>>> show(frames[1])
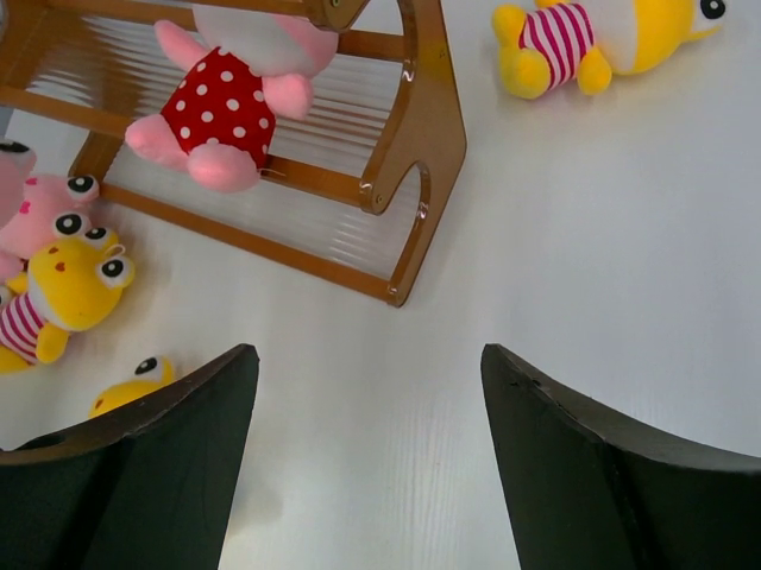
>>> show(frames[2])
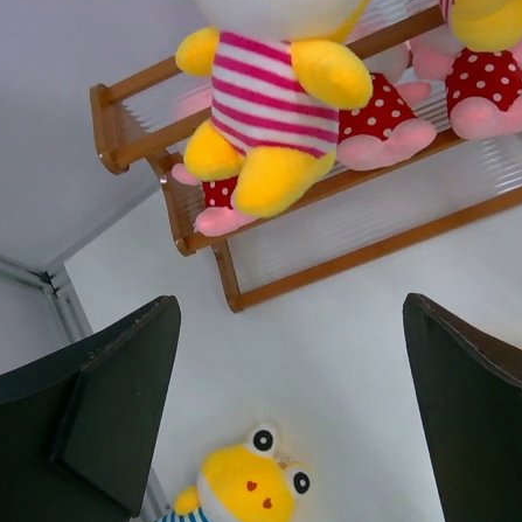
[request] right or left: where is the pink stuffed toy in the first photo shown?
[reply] left
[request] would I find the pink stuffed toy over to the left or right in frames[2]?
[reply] right
